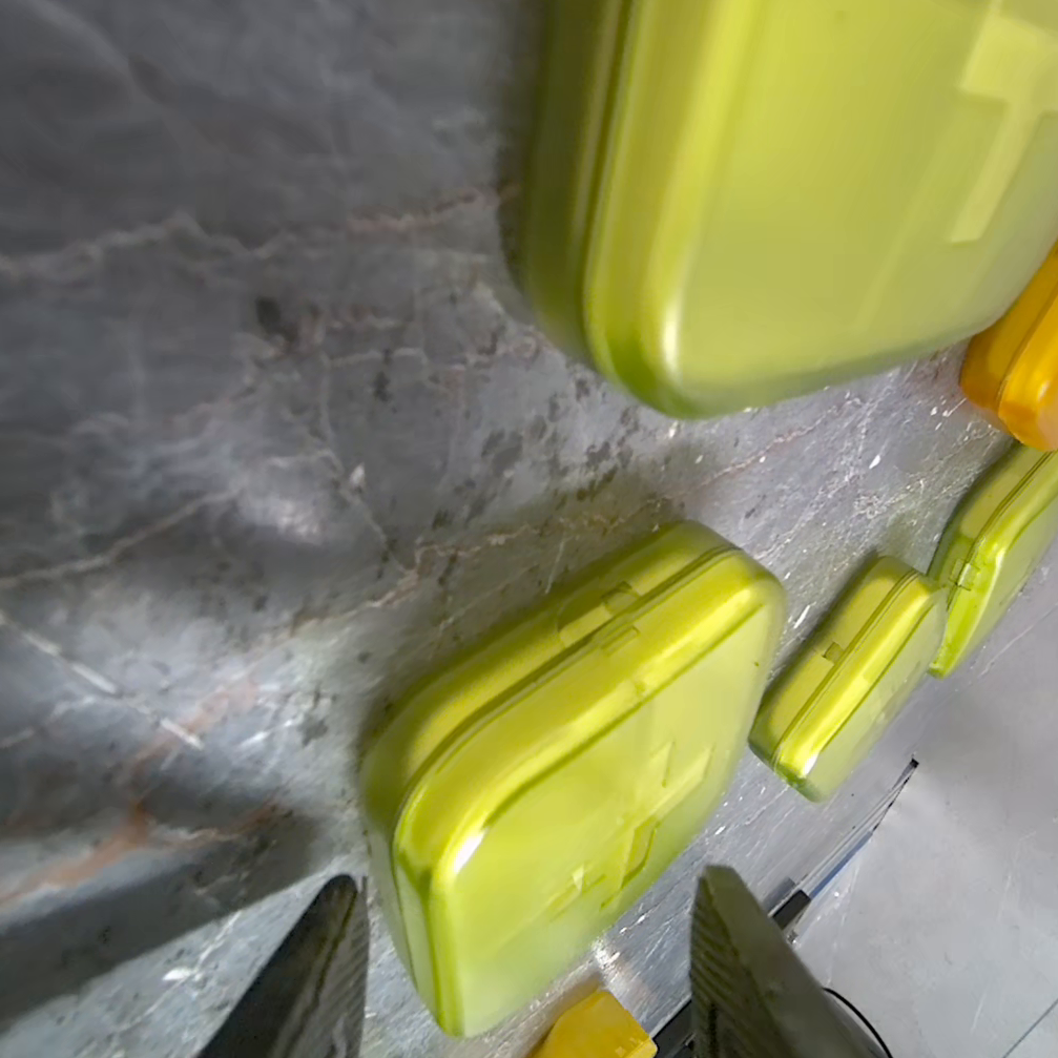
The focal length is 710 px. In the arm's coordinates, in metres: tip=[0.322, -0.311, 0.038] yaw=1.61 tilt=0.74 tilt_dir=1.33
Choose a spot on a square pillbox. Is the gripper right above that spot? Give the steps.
Square pillbox: pixel (572, 769)
Where the gripper would land: (516, 903)
Gap right in the image ≈ 0.011 m
Gap up in the image ≈ 0.020 m
Image right, in the arm's axes = (cos(yaw), sin(yaw)) = (cos(1.61), sin(1.61)) = (-0.039, 0.999)
Image up, in the arm's axes = (-sin(yaw), cos(yaw)) = (-0.999, -0.039)
Move = gap right × image right + gap up × image up = 0.011 × (-0.039, 0.999) + 0.020 × (-0.999, -0.039) = (-0.020, 0.010) m
Target = tip + move = (0.322, -0.311) + (-0.020, 0.010) = (0.302, -0.301) m
Distance to move = √((-0.020)² + 0.010²) = 0.022 m
Lined up (within 0.02 m)? 0.022 ≥ 0.02, so no
